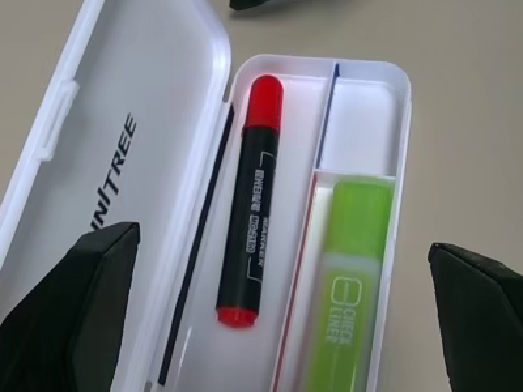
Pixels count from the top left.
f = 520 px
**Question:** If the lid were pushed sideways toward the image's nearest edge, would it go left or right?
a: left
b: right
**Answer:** b

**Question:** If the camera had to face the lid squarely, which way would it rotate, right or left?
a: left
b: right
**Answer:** b

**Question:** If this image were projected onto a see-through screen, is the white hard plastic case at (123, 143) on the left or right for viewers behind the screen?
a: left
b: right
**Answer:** b

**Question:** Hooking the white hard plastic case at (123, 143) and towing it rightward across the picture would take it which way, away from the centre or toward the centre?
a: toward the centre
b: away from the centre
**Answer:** a

